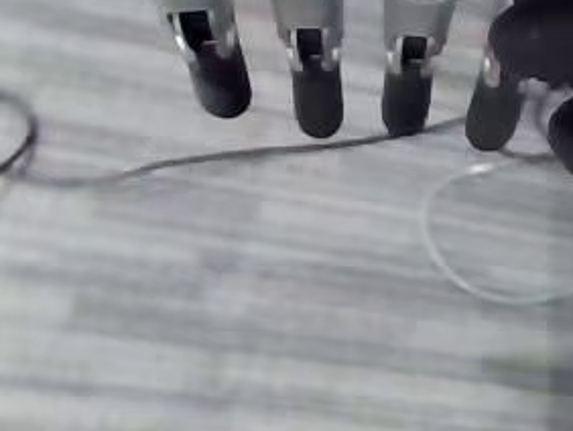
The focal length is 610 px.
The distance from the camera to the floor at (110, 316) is 23.4 inches.
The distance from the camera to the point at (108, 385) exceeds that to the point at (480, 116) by 15.2 inches.
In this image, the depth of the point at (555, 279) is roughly 26.1 inches.
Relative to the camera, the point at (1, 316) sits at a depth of 23.0 inches.
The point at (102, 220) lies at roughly 24.8 inches from the camera.
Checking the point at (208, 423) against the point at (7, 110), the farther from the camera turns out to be the point at (7, 110).
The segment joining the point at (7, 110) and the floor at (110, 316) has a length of 9.3 inches.
